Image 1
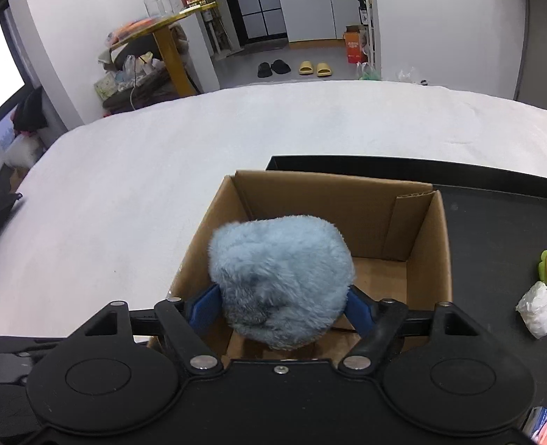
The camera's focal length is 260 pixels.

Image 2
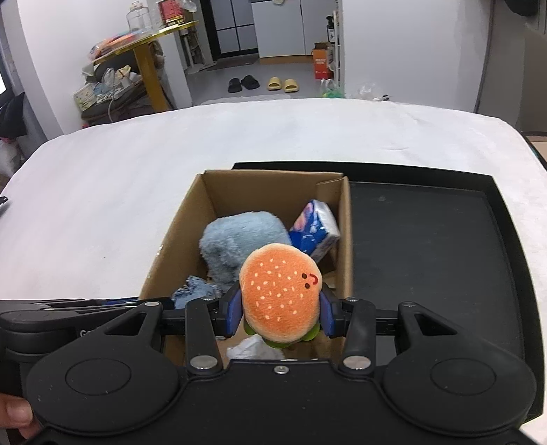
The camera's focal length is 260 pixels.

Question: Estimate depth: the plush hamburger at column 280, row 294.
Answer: Looks like 4.6 in.

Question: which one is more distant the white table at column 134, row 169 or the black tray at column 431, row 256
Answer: That's the white table.

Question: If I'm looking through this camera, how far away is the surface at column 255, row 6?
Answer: Looks like 73.3 in.

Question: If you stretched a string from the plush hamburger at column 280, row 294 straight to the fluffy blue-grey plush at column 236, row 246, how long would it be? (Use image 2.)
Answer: It's about 4.1 in.

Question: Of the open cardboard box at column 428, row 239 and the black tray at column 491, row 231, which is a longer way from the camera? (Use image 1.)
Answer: It's the black tray.

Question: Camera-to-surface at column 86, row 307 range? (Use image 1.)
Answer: Looks like 10.6 in.

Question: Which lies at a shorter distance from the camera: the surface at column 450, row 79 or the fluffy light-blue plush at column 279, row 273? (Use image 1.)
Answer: I'd say the fluffy light-blue plush at column 279, row 273.

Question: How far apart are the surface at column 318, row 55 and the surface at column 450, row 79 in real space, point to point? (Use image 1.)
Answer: Close to 47.8 in.

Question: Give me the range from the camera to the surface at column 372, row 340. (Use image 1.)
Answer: The depth is 2.6 in.

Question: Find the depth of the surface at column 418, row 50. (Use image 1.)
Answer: It's 39.4 in away.

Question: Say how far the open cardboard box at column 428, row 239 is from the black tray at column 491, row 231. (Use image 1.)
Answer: It's about 5.5 in.

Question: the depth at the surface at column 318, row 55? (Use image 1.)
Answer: Depth: 74.8 in.

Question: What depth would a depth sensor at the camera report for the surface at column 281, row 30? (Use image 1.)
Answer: It's about 94.2 in away.

